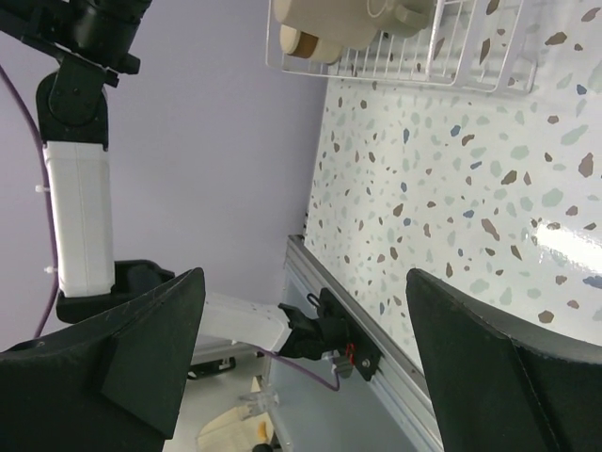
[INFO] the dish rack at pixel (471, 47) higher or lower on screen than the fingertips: higher
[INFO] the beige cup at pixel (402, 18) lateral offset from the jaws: right 10.3 centimetres
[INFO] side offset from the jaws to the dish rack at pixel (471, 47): right 13.9 centimetres
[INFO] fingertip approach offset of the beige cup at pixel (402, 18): 35.1 centimetres
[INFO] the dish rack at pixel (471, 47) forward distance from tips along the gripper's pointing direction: 23.7 centimetres
